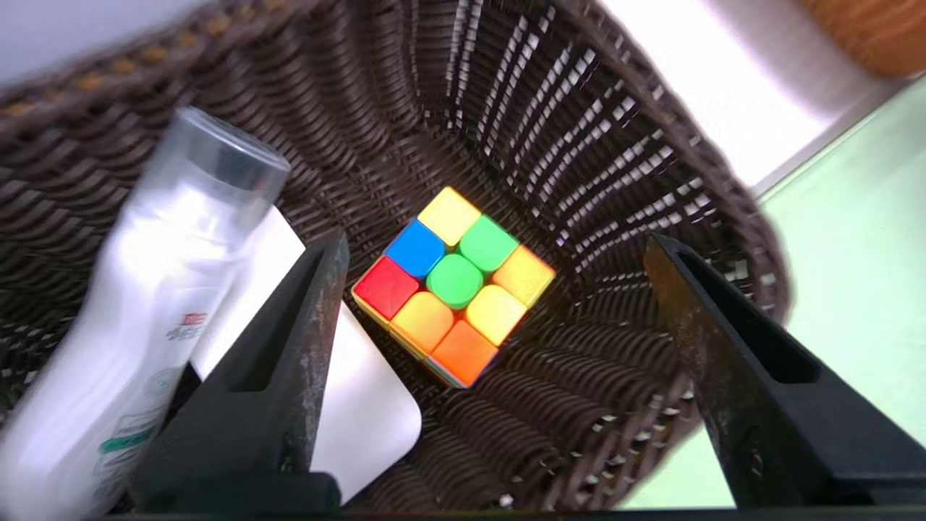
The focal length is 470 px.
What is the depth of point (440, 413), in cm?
21.5
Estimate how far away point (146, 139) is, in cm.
16.1
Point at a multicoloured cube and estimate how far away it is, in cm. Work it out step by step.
Position in the image: (454, 283)
Edge pixels: (404, 345), (502, 229)
Apparent span = √((502 - 404)² + (345 - 229)²) = 152 px
Physical span ≈ 5.8 cm
Distance from the camera = focal length · physical span / apparent span = 470 · 5.8 / 152 = 17.9 cm
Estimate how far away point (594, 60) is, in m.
0.17
